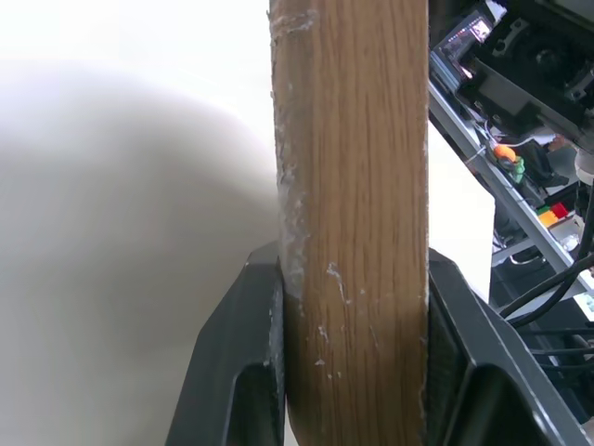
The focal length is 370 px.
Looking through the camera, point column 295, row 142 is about 6.4 centimeters away.
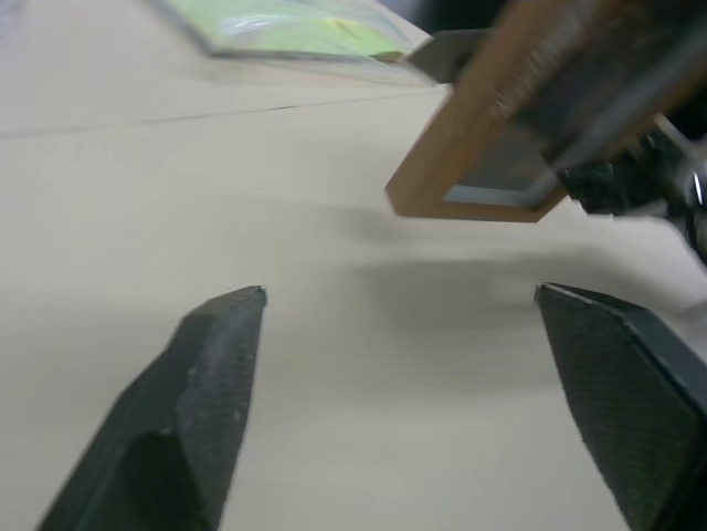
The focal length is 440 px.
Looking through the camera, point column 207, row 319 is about 7.3 centimeters away.
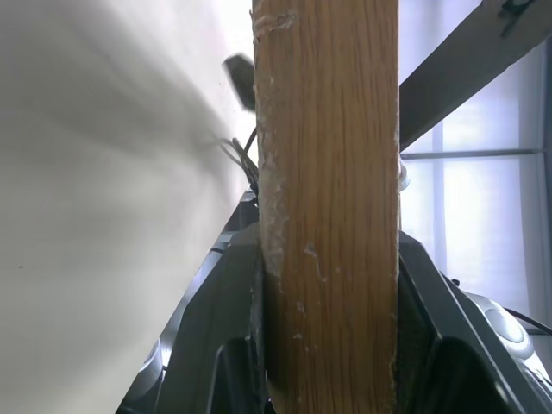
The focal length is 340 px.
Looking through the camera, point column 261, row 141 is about 6.7 centimeters away.
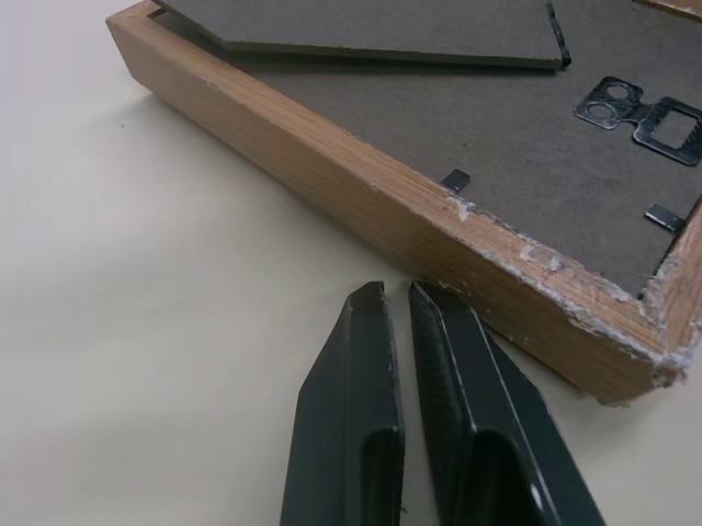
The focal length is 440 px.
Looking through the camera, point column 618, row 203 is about 9.4 centimeters away.
